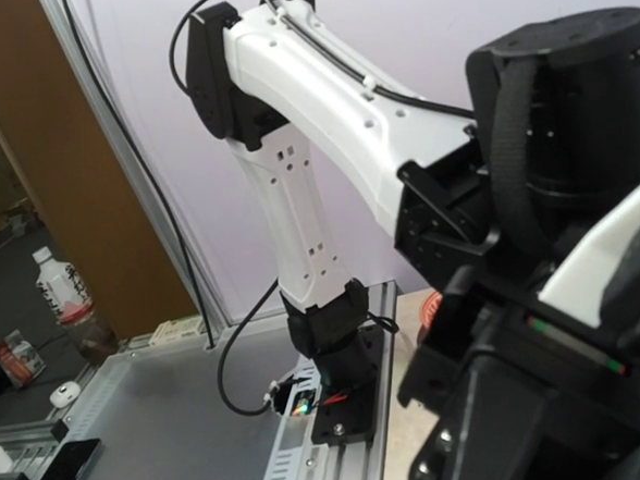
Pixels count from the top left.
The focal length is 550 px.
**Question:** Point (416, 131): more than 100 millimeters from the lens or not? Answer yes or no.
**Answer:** Yes.

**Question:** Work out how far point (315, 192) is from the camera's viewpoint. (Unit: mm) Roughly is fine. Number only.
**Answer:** 494

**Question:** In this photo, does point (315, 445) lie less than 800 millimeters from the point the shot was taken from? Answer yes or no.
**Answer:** Yes.

